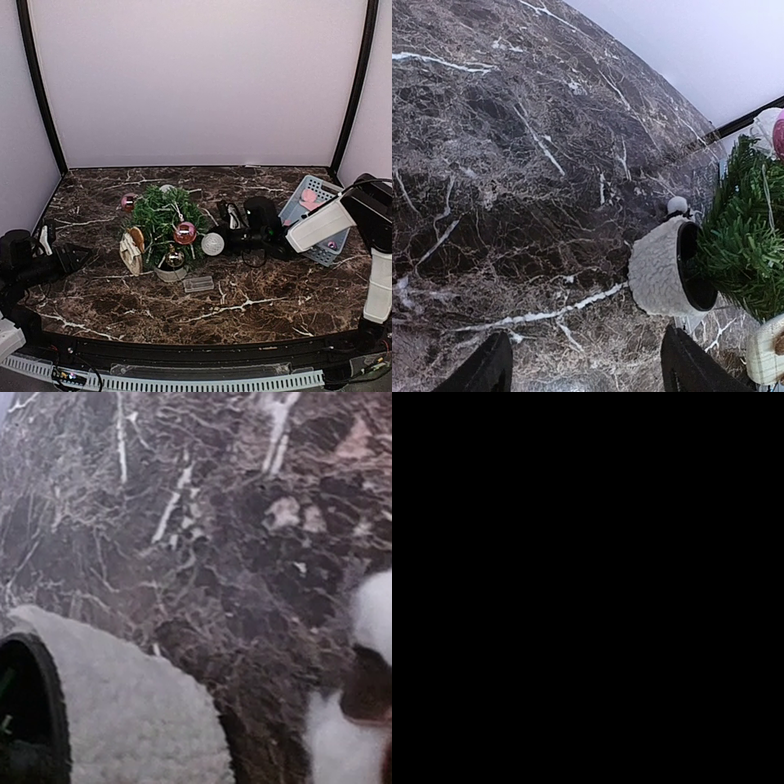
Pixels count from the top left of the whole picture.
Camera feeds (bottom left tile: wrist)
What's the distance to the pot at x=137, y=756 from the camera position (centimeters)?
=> Approx. 13.8 cm.
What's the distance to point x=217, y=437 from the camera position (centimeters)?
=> Approx. 21.1 cm.
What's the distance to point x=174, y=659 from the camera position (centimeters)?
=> Approx. 20.7 cm.
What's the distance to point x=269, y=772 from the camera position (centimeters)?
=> Approx. 15.5 cm.
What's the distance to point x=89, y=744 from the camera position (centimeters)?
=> Approx. 12.8 cm.
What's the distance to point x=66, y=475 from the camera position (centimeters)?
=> Approx. 34.5 cm.
